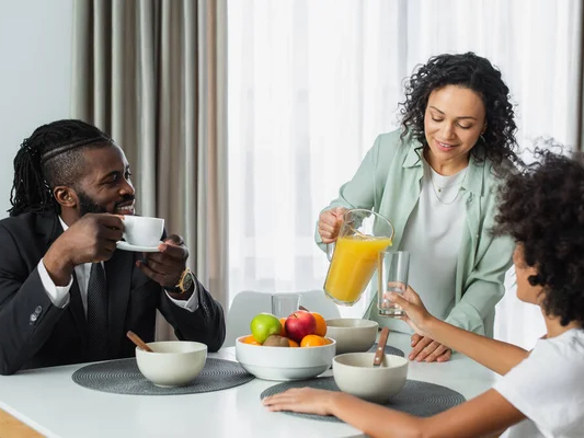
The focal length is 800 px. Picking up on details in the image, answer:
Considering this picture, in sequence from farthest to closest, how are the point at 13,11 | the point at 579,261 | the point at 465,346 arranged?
the point at 13,11, the point at 465,346, the point at 579,261

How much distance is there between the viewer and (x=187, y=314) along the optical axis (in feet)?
6.32

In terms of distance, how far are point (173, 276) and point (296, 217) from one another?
1646mm

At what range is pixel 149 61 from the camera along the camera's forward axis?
9.65 ft

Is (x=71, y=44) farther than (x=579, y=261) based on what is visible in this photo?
Yes

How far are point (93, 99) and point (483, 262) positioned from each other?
152 centimetres

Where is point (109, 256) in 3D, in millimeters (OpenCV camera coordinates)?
(-383, 79, 1673)

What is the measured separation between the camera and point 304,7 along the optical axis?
341 centimetres

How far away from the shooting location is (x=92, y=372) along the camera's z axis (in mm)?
1655

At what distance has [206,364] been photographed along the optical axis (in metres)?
1.76

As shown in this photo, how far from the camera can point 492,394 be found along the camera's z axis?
1.22 meters

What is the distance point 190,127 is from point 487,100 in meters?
1.26

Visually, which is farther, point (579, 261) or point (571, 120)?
point (571, 120)

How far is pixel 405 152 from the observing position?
2309 millimetres

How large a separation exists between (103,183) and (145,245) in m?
0.30

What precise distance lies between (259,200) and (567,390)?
228 centimetres

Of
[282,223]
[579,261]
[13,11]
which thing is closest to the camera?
[579,261]

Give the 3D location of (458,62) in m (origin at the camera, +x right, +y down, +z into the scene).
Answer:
(0.46, -0.43, 2.20)

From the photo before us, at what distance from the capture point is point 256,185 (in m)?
3.36

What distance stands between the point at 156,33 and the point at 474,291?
1579mm

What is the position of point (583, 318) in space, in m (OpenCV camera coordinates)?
(0.46, 0.16, 1.25)

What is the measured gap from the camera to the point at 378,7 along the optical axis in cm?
364

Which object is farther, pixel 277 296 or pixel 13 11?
pixel 13 11
